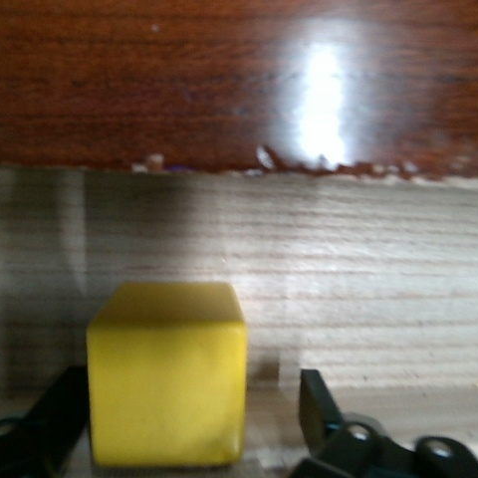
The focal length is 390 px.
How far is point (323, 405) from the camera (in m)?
0.120
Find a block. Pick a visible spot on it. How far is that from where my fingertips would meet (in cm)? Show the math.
Where the fingertips would meet: at (197, 380), depth: about 16.4 cm
Block: at (167, 343), depth: about 11.7 cm
Forward = object depth - fingertip depth = 11.7 - 16.4 = -4.7 cm
Right of the fingertips: about -0.6 cm
Down from the fingertips: about -2.9 cm
Straight-line distance = sqrt(forward^2 + right^2 + down^2) = sqrt((-4.7)^2 + (-0.6)^2 + (-2.9)^2) = 5.6 cm
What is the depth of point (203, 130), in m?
0.071
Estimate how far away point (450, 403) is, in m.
0.172
